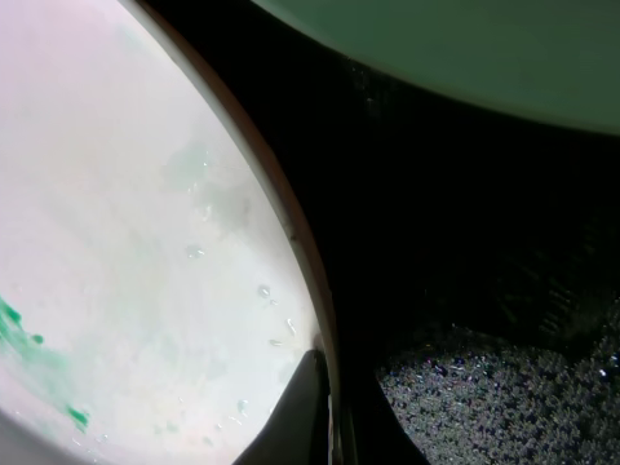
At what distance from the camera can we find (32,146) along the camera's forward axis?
3.99 inches

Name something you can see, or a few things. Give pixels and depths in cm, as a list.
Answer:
- plate (113, 233): 10.4 cm

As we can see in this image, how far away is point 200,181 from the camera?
0.290 feet

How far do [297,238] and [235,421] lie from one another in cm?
6.3

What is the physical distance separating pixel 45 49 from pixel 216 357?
0.260ft

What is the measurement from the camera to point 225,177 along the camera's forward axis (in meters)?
0.086

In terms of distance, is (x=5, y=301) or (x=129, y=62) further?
(x=5, y=301)

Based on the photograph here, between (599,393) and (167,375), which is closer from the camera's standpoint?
(599,393)

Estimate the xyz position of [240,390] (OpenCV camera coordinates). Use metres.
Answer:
(-0.018, 0.042, 0.111)

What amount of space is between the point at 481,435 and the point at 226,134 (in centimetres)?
8.8

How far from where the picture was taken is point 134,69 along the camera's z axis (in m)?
0.082

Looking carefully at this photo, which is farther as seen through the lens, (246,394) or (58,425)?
(58,425)

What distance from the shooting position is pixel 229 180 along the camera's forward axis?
86mm

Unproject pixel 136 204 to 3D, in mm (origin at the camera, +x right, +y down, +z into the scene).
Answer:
(-39, -6, 97)

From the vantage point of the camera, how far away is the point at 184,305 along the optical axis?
4.16 inches

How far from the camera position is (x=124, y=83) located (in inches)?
3.32

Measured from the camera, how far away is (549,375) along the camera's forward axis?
0.270 ft

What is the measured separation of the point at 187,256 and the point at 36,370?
3.52 inches
